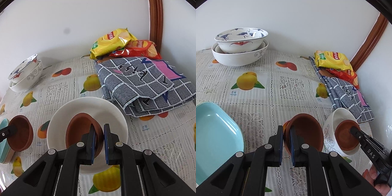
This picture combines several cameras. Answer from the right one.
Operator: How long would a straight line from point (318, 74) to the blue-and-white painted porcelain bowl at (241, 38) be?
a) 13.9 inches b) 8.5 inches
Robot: a
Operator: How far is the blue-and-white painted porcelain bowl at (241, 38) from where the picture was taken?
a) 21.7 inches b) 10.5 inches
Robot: b
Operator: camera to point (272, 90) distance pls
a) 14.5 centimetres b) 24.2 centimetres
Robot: b
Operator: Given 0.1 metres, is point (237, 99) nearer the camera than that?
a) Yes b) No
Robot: b
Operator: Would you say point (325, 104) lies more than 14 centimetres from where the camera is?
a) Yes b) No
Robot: a
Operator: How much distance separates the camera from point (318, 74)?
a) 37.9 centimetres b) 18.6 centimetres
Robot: a
